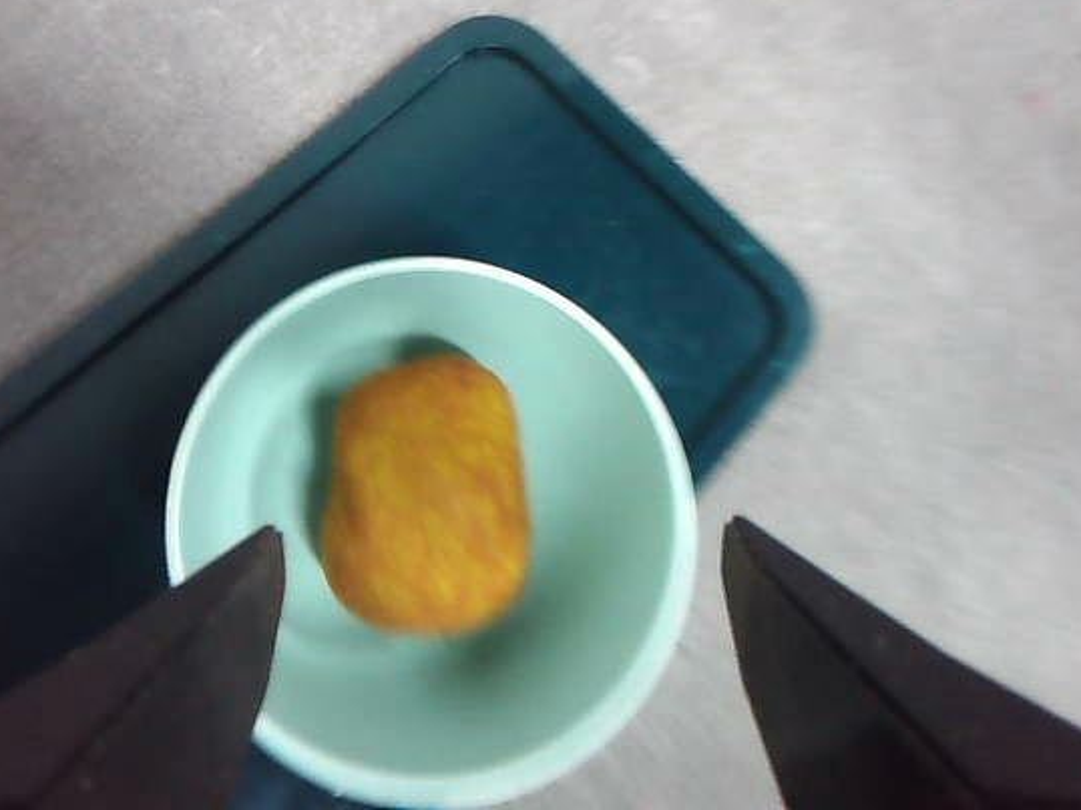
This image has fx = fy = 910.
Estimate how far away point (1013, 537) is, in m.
0.307
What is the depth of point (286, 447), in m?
0.254
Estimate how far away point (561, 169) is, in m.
0.311
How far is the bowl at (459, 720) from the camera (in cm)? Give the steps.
Actual span ~ 12.6 cm
Opposite edges: (309, 285), (564, 771)
Span in the image = sqrt((564 - 309)**2 + (771 - 285)**2) = 549 px
Depth = focal length * actual span / span in the image = 910 * 12.6 / 549 = 20.9 cm
